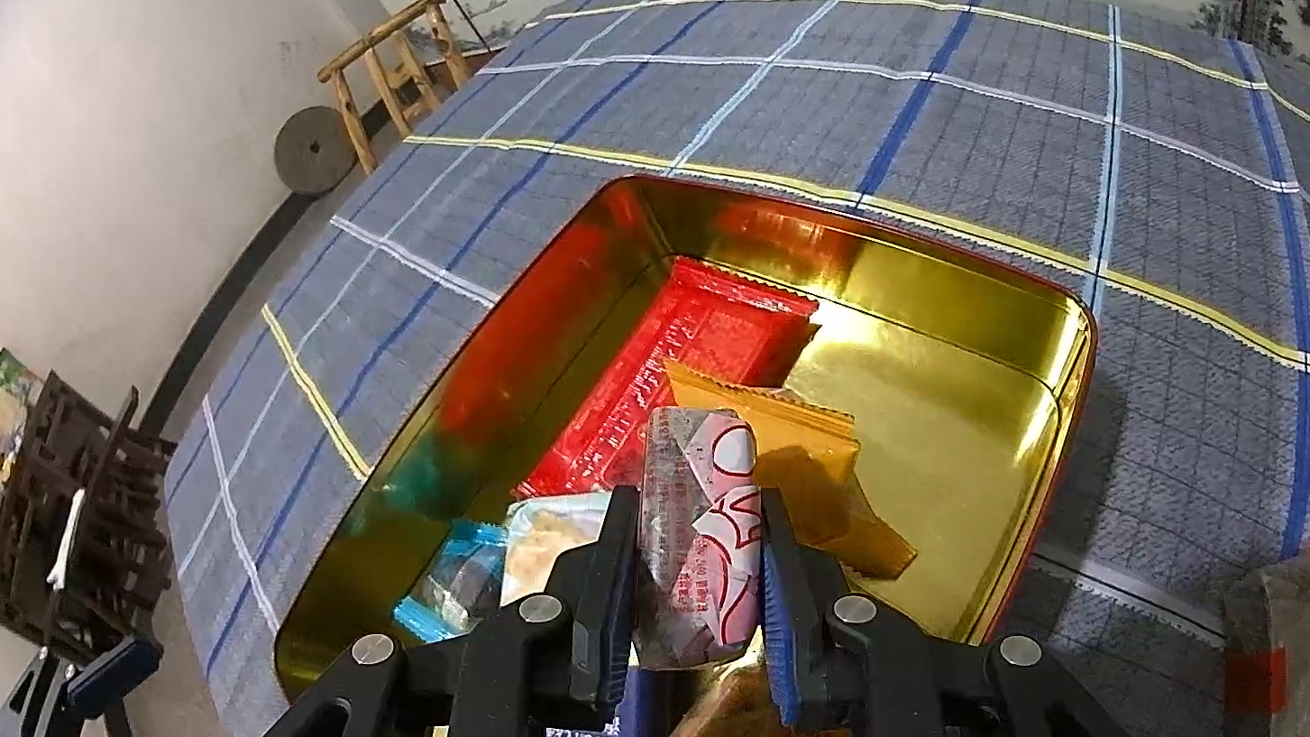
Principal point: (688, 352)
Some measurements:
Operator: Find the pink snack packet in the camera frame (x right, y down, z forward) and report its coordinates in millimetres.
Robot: [1, 42, 90]
